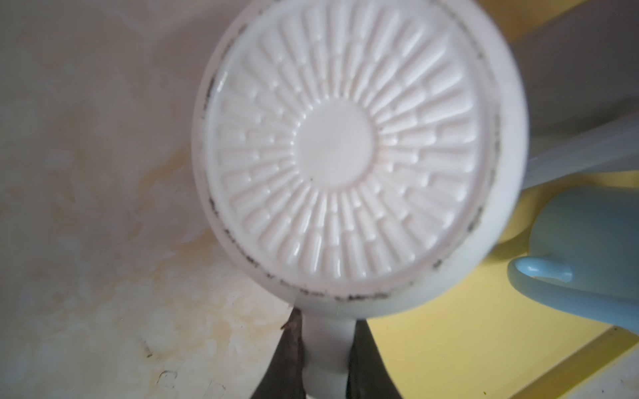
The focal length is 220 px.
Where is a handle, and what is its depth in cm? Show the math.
Location: (329, 341)
Endpoints: (304, 355), (348, 360)
Size in the image = sqrt((348 - 304)**2 + (360 - 355)**2) = 44 px
True size ~ 1.4 cm
Depth = focal length * true size / size in the image = 220 * 1.4 / 44 = 7.0 cm
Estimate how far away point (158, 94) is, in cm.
14.0
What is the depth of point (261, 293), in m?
0.156
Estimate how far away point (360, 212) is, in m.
0.060
